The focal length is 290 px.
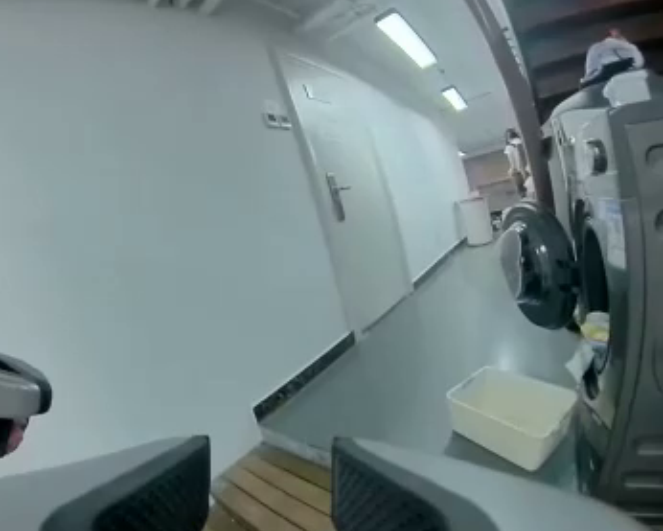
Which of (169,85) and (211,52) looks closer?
(169,85)

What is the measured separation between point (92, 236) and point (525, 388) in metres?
1.582

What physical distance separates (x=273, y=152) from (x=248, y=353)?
1110 mm

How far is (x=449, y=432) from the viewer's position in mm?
926

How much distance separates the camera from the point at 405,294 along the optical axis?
2.687 m

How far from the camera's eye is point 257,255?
1.379 m

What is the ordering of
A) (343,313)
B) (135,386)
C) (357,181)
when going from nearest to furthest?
(135,386), (343,313), (357,181)

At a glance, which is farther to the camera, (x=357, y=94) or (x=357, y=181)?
(x=357, y=94)

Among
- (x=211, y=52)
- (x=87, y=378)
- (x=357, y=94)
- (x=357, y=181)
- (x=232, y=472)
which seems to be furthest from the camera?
(x=357, y=94)

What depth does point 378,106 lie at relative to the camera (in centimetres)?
294.6

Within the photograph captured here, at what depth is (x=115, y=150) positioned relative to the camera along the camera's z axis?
89.2cm

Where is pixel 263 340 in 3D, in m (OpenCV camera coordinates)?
(-0.321, 0.359, 1.325)

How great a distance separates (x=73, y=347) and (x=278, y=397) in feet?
3.135

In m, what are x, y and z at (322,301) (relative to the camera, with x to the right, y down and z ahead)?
(-0.048, 0.217, 1.732)

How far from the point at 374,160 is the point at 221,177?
1681 mm

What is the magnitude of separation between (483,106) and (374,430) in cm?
572.6

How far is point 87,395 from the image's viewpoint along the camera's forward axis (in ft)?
2.210

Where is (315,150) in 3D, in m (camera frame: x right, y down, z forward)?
(-0.092, -0.771, 1.905)

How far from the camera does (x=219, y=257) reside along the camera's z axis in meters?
1.203

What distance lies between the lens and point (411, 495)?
60 millimetres

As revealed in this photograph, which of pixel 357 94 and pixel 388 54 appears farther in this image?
pixel 388 54

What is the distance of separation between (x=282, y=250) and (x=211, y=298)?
50.7 centimetres

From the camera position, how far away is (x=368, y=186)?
7.945 feet
